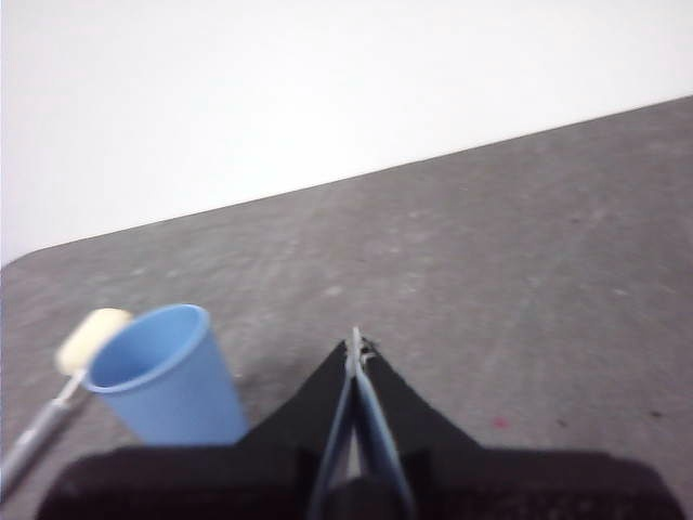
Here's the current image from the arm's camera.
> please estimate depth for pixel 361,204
69.7 cm
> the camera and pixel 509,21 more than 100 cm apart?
no
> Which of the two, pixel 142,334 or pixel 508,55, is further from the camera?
pixel 508,55
